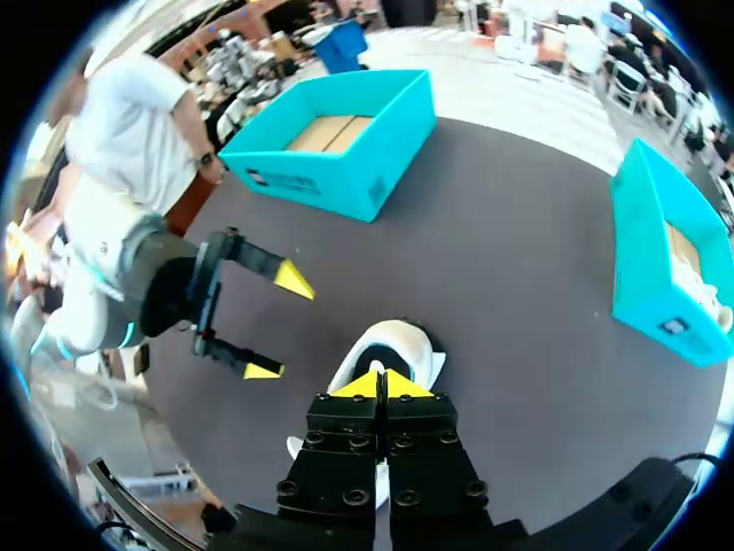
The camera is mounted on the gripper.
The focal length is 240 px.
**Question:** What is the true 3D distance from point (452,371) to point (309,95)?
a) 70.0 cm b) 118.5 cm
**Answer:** a)

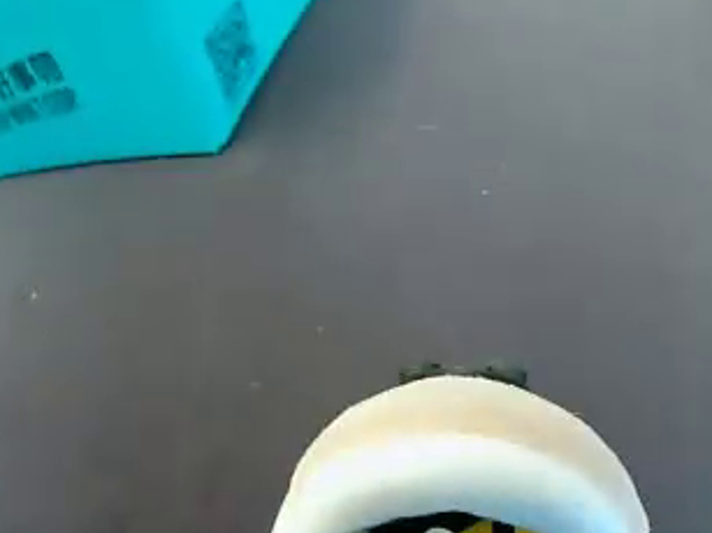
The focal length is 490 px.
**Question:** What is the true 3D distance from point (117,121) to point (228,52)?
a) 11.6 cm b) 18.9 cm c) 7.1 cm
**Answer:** c)

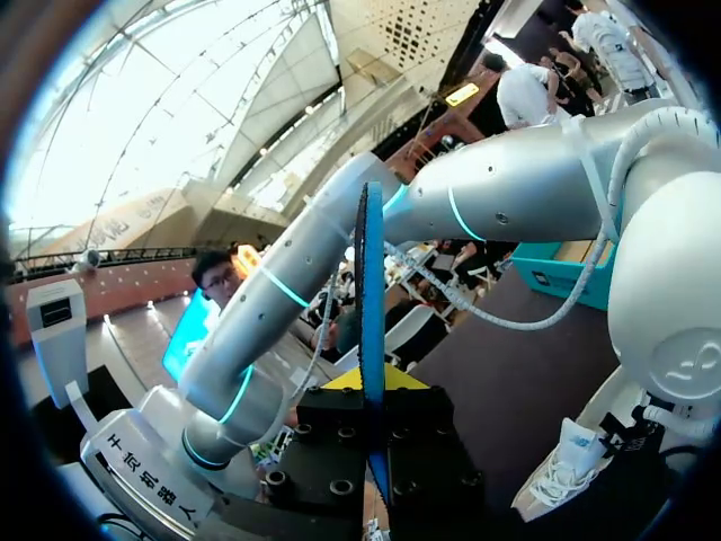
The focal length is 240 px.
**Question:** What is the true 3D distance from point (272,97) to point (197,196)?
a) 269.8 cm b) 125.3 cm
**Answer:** a)

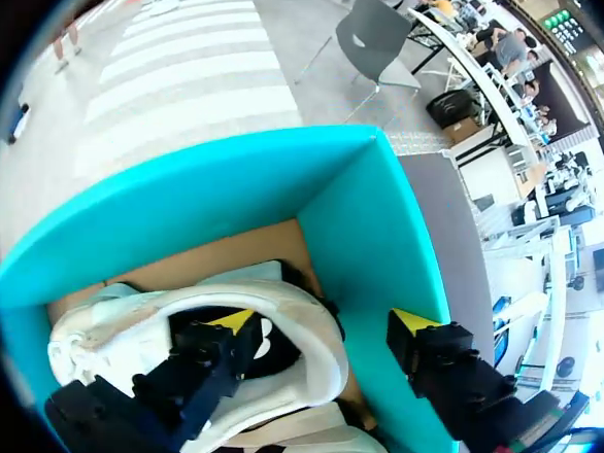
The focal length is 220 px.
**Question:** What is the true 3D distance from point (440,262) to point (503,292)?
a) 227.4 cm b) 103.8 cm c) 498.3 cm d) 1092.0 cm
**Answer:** a)

